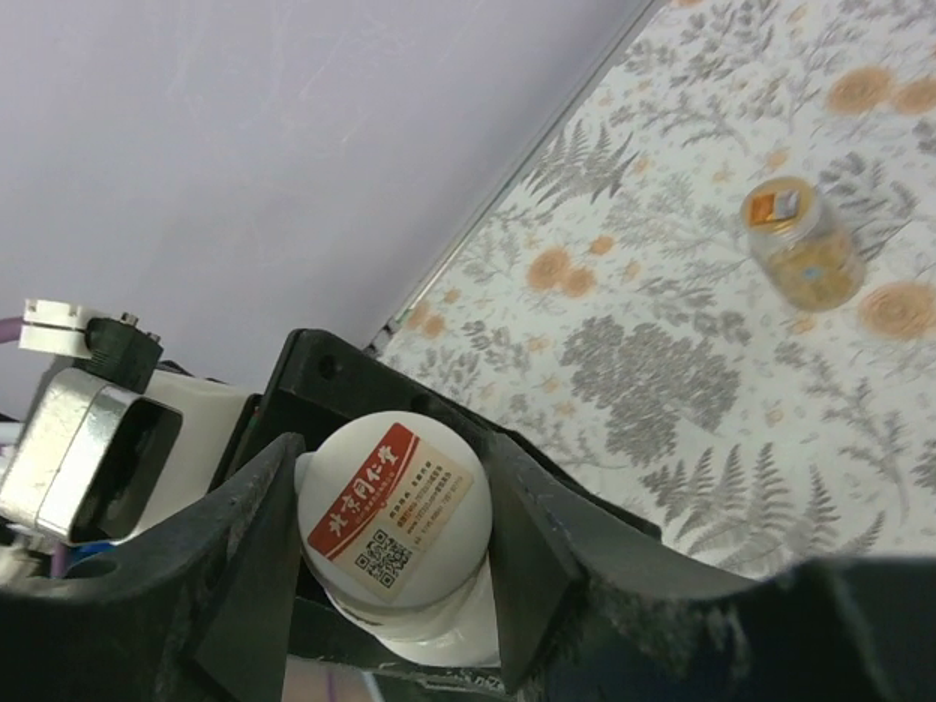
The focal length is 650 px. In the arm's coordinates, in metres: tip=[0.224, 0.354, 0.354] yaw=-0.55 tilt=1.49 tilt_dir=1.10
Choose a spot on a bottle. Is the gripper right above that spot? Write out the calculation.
Bottle: pixel (804, 251)
Spot straight below the gripper: (845, 642)
Error right in the picture ≈ 0.066 m (measured parallel to the ground, though from here the point appears left of the landing spot)
Error up in the picture ≈ 0.197 m
Picture right, in the arm's axes = (cos(yaw), sin(yaw)) = (cos(-0.55), sin(-0.55)) = (0.853, -0.523)
Picture up, in the arm's axes = (-sin(yaw), cos(yaw)) = (0.523, 0.853)
Move = error right * picture right + error up * picture up = 0.066 * (0.853, -0.523) + 0.197 * (0.523, 0.853) = (0.159, 0.134) m
Target = tip + move = (0.224, 0.354) + (0.159, 0.134) = (0.383, 0.488) m
Distance to move = sqrt(0.159^2 + 0.134^2) = 0.208 m
Lined up (within 0.02 m)? 0.208 >= 0.02, so no
